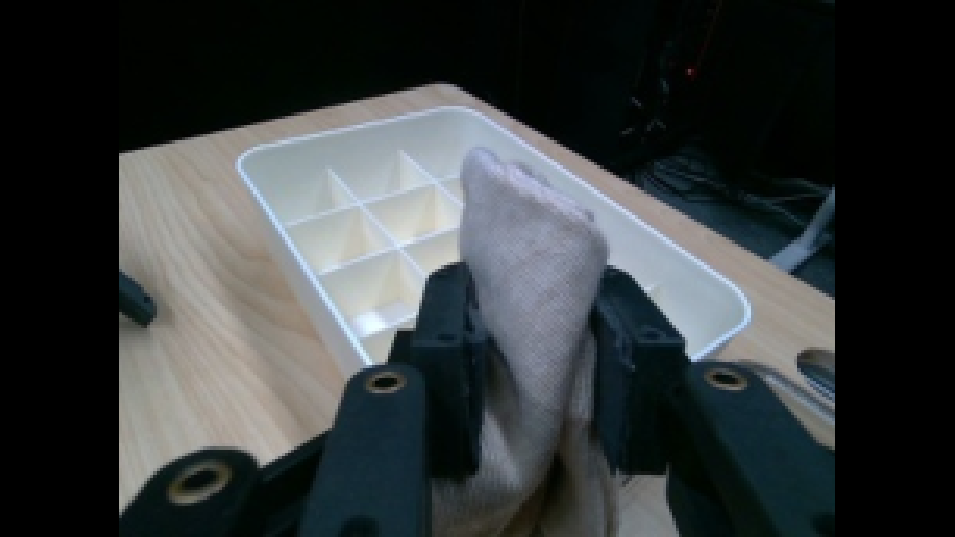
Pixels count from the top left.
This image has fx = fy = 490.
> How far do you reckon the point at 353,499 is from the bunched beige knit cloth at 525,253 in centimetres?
5.0 cm.
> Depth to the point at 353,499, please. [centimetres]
4.9 cm.
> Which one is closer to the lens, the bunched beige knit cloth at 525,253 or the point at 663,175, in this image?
The bunched beige knit cloth at 525,253.
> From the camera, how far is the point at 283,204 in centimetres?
37.4 cm.
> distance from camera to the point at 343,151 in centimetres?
38.2 cm.
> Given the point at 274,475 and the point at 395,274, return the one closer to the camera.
The point at 274,475.
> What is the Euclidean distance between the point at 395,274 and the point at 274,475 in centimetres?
26.8 cm.
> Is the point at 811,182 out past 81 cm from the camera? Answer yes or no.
Yes.
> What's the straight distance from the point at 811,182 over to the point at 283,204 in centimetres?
201.6 cm.
